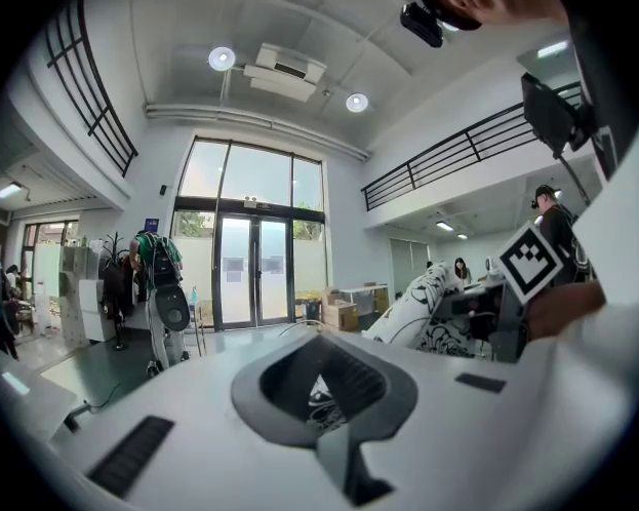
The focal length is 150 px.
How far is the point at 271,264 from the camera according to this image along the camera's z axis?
10.813 feet

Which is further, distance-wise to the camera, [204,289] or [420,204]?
[420,204]

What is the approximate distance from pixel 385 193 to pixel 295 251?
2.861 metres

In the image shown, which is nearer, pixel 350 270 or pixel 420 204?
pixel 420 204

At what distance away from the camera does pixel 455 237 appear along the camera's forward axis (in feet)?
19.066

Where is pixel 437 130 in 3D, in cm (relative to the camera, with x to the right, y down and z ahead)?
(265.5, -282.6, 241.3)

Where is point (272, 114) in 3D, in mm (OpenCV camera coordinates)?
(-1254, -3737, 3172)

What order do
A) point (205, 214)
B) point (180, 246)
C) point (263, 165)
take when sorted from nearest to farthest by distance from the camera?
point (180, 246) < point (205, 214) < point (263, 165)

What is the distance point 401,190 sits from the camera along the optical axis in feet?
11.310

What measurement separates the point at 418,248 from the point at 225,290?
716.9 centimetres

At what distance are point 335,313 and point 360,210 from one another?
3009 mm

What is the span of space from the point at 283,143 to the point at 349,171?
2095 millimetres

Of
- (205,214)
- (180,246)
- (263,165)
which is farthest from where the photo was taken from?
(263,165)

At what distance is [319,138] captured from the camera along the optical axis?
3.669 metres

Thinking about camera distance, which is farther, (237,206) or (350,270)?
(350,270)

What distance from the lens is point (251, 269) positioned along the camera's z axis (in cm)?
308.2

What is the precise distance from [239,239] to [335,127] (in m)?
4.541

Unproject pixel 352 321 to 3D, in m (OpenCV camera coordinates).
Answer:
(0.646, 1.310, 2.889)

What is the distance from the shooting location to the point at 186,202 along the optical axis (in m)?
2.508

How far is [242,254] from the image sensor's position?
3.032m

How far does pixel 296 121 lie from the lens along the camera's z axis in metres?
3.514

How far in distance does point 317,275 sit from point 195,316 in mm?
2678

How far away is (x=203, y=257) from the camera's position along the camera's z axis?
2646mm
